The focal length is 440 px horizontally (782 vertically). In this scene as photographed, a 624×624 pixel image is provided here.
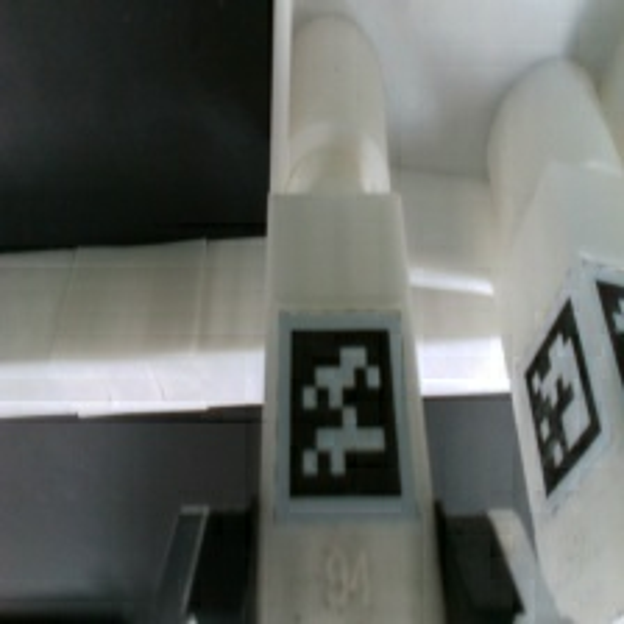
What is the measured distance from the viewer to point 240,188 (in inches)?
6.15

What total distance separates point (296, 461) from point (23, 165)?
0.131 m

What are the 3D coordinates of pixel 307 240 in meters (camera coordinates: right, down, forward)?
(-0.002, -0.007, 0.084)

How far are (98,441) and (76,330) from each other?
0.316ft

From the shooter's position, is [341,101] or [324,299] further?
[341,101]

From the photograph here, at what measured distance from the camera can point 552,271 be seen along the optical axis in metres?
0.110

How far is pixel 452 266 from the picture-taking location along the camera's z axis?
136 mm

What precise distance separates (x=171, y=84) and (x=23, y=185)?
0.062m

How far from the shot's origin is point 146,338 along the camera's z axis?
15.5 cm

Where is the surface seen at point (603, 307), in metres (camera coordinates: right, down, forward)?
(0.064, 0.000, 0.099)

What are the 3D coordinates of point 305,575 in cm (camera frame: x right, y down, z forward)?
(-0.2, 2.3, 6.6)

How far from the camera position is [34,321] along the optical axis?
0.159 meters

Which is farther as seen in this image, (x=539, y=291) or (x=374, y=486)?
(x=539, y=291)

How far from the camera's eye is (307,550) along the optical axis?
0.221ft

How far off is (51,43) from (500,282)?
5.45 inches

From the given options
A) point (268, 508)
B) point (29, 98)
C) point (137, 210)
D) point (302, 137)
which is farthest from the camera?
point (137, 210)

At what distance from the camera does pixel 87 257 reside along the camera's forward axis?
16.8 centimetres

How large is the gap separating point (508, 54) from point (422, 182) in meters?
0.033

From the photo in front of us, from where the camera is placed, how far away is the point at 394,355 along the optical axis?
0.251ft

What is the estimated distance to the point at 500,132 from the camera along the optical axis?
5.55 inches

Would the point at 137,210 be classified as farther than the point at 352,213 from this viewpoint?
Yes

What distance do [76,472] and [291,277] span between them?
0.747 feet

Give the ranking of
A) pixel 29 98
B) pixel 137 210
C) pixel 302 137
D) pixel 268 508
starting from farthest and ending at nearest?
pixel 137 210
pixel 29 98
pixel 302 137
pixel 268 508
